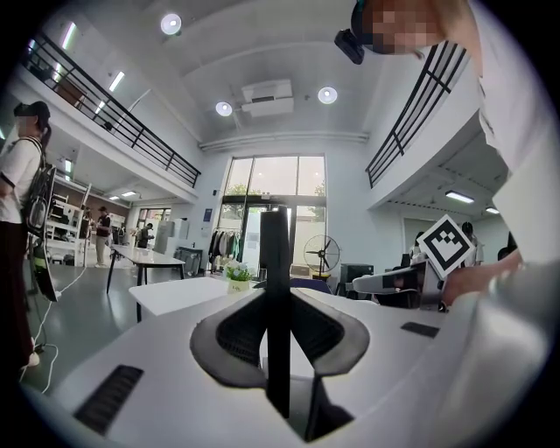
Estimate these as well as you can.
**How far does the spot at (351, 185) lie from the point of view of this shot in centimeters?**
357

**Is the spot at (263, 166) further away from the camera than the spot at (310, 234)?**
yes

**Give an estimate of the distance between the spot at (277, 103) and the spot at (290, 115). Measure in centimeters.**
73

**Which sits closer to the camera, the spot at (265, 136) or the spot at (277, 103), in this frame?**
spot at (277, 103)

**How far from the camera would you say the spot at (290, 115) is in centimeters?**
372

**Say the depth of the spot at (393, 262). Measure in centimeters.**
284

